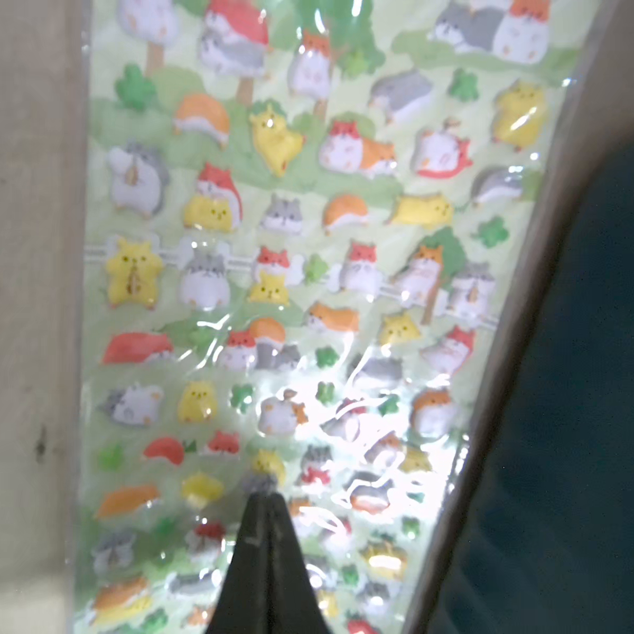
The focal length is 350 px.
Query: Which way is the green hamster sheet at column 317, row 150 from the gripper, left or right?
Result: Right
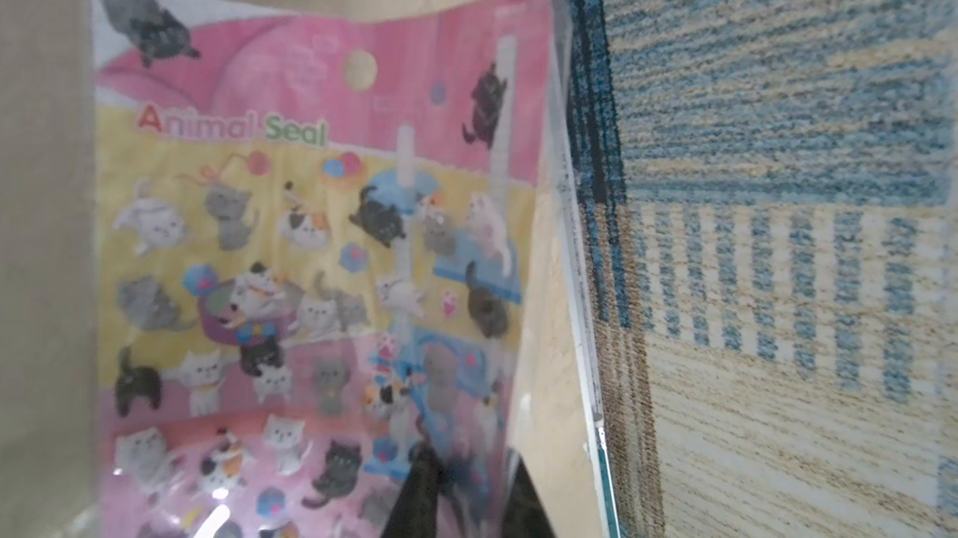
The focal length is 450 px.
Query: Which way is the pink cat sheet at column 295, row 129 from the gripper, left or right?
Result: Left
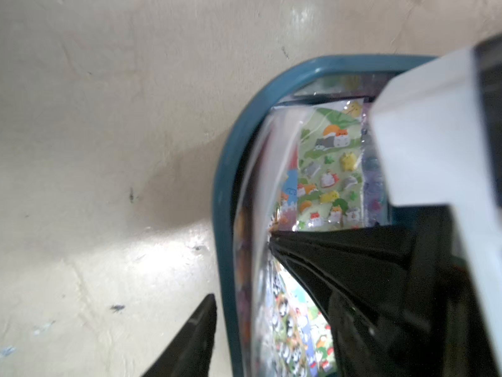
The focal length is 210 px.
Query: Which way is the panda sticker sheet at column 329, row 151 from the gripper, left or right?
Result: Right
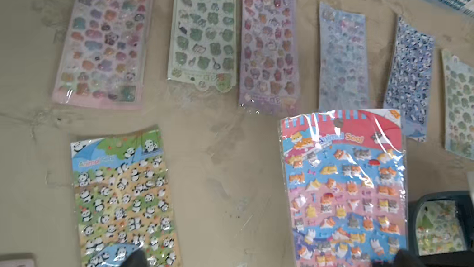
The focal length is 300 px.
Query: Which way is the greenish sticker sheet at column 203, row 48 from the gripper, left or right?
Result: Left
